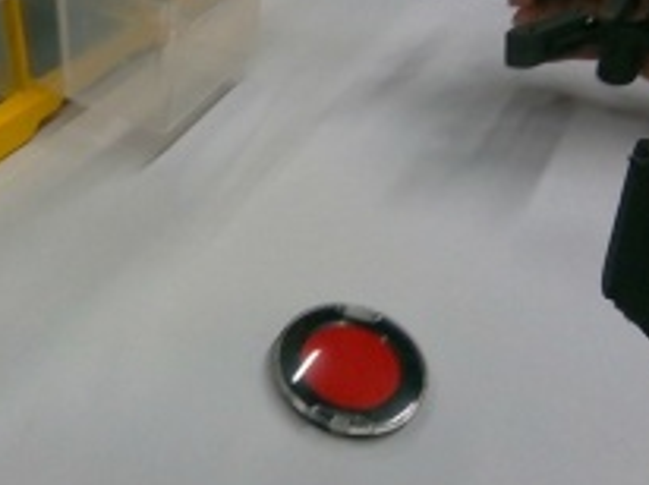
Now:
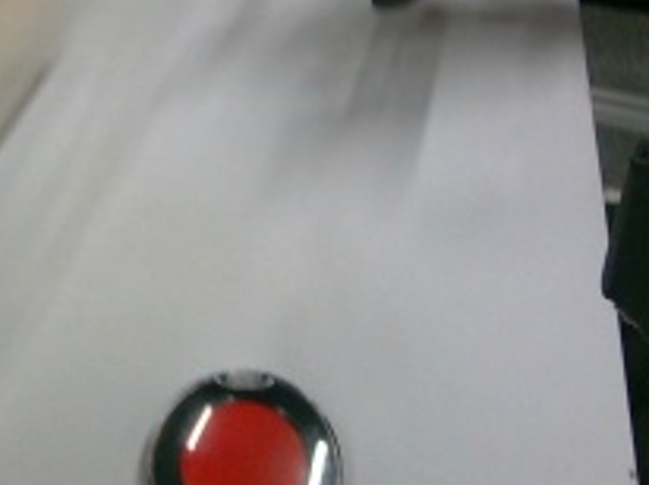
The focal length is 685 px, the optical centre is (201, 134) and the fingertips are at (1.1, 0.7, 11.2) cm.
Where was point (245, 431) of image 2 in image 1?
[353, 347]
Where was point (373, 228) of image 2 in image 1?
[480, 240]
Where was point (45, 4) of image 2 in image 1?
[243, 36]
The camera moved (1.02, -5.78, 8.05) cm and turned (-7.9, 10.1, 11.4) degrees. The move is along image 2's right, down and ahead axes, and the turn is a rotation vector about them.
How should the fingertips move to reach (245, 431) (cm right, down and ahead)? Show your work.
In image 1: (353, 347)
Lens distortion: small
Corrected for the turn = (353, 347) rotated by (7.9, -10.1, -11.4) degrees = (255, 223)
Disparity in y = 223 - 431 = -208 px
Pixels from centre = 223 - 134 = 89 px
Depth = (focal length * move down - pixels from centre * move ahead) / disparity = (685 * (-5.78) - 89 * 8.05) / (-208) = (-3959.3 - 716.45) / (-208) = -4675.75 / (-208) = 22.5 cm
Right of the camera = (x - centre x) * depth / focal length = (245 - 201) * 22.5 / 685 = 1.4 cm
Down from the camera = (y - centre y) * depth / focal length = (431 - 134) * 22.5 / 685 = 9.8 cm
From the fingertips = (right, down, depth) - fingertips = (1.4, 9.8, 22.5) - (1.1, 0.7, 11.2) = (0.3, 9.1, 11.3) cm
Between the fingers? no
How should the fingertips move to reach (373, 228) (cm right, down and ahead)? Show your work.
In image 1: (480, 240)
Lens distortion: small
Corrected for the turn = (480, 240) rotated by (7.9, -10.1, -11.4) degrees = (352, 100)
Disparity in y = 100 - 228 = -128 px
Pixels from centre = 100 - 134 = -34 px
Depth = (focal length * move down - pixels from centre * move ahead) / disparity = (685 * (-5.78) - (-34) * 8.05) / (-128) = (-3959.3 - (-273.7)) / (-128) = -3685.6 / (-128) = 28.8 cm
Right of the camera = (x - centre x) * depth / focal length = (373 - 201) * 28.8 / 685 = 7.2 cm
Down from the camera = (y - centre y) * depth / focal length = (228 - 134) * 28.8 / 685 = 4.0 cm
From the fingertips = (right, down, depth) - fingertips = (7.2, 4.0, 28.8) - (1.1, 0.7, 11.2) = (6.1, 3.3, 17.6) cm
Between the fingers? no
